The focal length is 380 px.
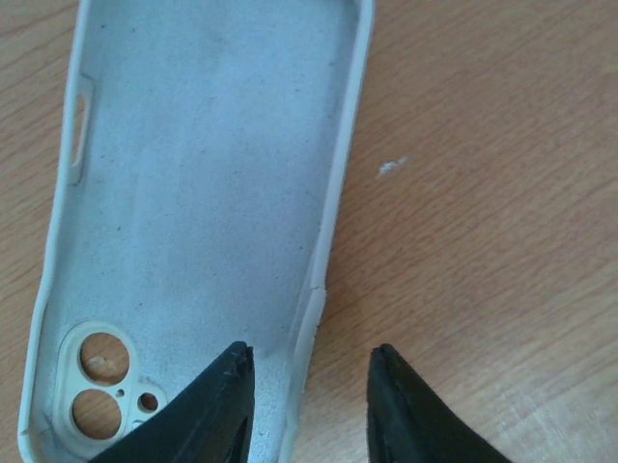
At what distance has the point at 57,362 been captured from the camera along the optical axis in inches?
4.32

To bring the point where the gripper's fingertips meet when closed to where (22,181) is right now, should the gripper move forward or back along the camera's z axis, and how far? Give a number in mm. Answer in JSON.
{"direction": "forward", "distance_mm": 18}

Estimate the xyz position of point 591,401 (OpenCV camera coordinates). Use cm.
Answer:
(7.6, 4.6, 10.1)

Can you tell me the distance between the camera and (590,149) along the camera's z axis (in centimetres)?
9.9

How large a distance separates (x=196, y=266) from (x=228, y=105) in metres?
0.046

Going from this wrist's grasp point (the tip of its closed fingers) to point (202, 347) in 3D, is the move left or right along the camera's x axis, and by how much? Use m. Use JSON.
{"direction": "left", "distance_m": 0.032}

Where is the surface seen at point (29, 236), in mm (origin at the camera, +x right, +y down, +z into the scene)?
(-85, 2, 114)

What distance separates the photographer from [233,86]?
0.104 m

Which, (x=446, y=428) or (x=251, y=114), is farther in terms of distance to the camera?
(x=251, y=114)

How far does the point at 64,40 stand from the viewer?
0.365 feet

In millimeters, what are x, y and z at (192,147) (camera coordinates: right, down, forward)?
(-32, -23, 105)

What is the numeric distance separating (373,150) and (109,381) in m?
0.102

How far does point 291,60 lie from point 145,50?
0.041m

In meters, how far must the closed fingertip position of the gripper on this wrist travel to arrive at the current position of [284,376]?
0.014

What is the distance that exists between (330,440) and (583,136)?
10.8 centimetres

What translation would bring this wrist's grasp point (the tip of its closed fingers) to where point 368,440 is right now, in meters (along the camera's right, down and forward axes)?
(0.014, 0.021, -0.001)

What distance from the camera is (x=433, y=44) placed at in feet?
0.334

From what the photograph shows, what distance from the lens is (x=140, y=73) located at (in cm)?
10.5

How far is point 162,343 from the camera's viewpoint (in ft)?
0.354

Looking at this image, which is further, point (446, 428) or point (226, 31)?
point (226, 31)

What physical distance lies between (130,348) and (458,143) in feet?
0.358

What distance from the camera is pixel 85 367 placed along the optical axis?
4.42 inches

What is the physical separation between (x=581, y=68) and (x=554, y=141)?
0.020m

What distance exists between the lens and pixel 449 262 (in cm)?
10.3
